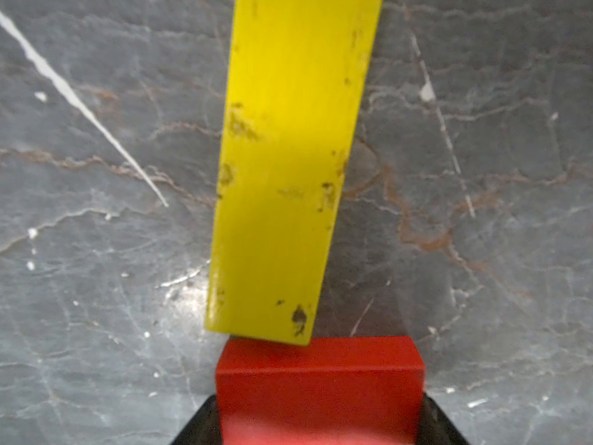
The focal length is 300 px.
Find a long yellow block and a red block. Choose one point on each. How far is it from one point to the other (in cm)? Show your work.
Long yellow block: at (304, 22), depth ≈ 5.8 cm
Red block: at (336, 393), depth ≈ 8.4 cm
Difference across the image ≈ 8.1 cm
Depth difference = 8.4 - 5.8 = 2.6 cm
Distance = √(difference across the image² + depth difference²) = √(8.1² + 2.6²) = 8.5 cm
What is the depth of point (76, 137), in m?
0.075
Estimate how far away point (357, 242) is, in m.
0.087
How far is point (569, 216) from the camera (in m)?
0.089
